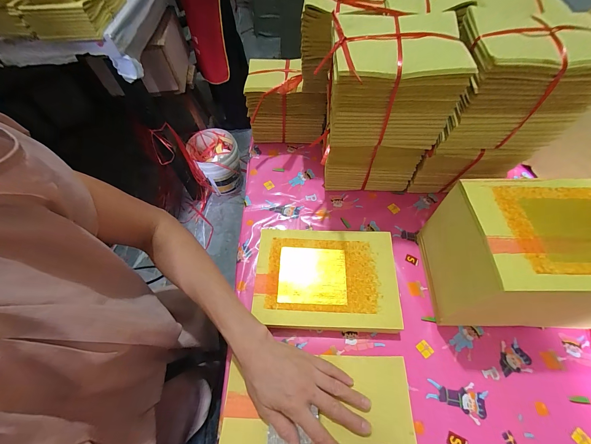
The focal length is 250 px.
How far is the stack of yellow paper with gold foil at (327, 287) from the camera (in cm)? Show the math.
Endpoints: (255, 278), (398, 283)
Physical size ≈ 23.9 cm
Size in pixels = sqrt((398 - 255)^2 + (283 - 278)^2) = 143 px
Depth = focal length * physical size / size in pixels = 250 * 23.9 / 143 = 41.8 cm
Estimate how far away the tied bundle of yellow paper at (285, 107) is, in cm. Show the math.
Endpoints: (286, 59), (286, 143)
Physical size ≈ 18.6 cm
Size in pixels = 143 - 59 = 84 px
Depth = focal length * physical size / size in pixels = 250 * 18.6 / 84 = 55.4 cm
